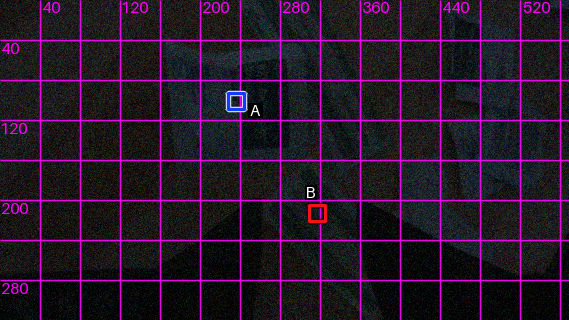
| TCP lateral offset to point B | 0.4 centimetres to the right. |
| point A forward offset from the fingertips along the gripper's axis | 2.2 centimetres. |
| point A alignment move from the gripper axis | 3.0 centimetres to the left, then 3.9 centimetres up. |
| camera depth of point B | 13.5 centimetres. |
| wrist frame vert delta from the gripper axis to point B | 1.3 centimetres down. |
